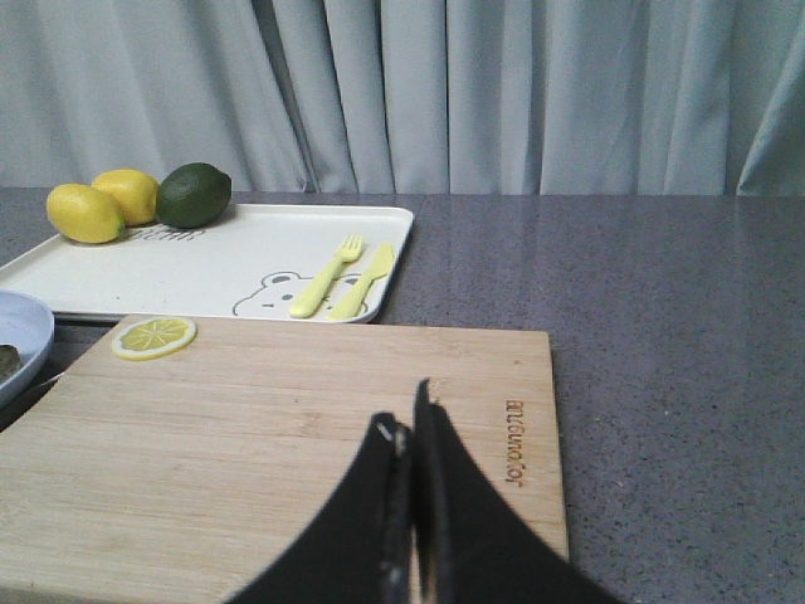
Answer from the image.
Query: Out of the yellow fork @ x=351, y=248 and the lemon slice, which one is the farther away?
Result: The yellow fork.
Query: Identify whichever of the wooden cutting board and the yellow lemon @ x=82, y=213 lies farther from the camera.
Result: The yellow lemon.
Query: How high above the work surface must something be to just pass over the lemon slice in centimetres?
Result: Around 1.9 cm.
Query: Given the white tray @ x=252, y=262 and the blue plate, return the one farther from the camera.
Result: The white tray.
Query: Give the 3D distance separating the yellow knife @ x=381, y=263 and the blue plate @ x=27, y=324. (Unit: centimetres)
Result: Around 29.4 cm.
